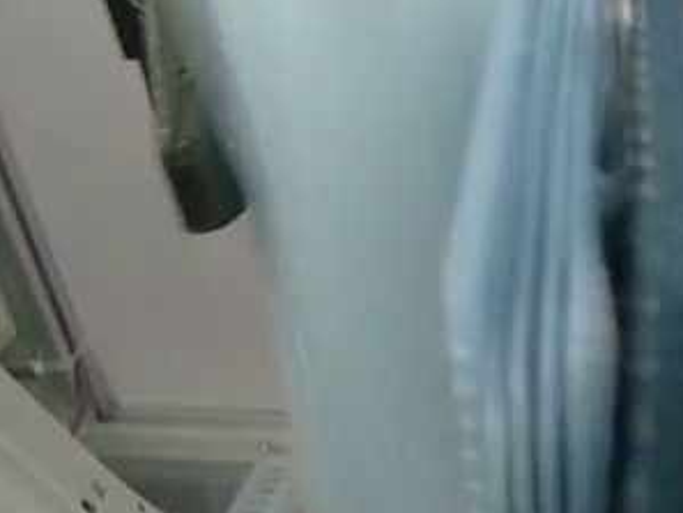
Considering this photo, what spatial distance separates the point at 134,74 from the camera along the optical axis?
0.693 m

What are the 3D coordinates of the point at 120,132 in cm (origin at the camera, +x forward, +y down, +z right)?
(72.1, -8.3, -14.2)

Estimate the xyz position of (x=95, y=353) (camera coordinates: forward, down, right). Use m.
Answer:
(0.840, 0.077, -0.186)

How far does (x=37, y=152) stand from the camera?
753 mm

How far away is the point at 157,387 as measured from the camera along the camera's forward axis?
84.0cm

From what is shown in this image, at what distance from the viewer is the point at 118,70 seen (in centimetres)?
69.5

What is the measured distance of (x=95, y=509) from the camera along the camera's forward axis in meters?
0.431

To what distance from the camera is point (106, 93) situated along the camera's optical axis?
70.8 cm

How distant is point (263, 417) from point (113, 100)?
0.877ft

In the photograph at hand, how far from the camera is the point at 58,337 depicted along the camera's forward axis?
82.2cm

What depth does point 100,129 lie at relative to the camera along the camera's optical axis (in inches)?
28.55

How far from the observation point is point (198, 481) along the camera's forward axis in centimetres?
77.0

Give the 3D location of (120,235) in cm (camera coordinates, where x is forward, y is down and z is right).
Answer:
(77.0, -1.4, -15.2)
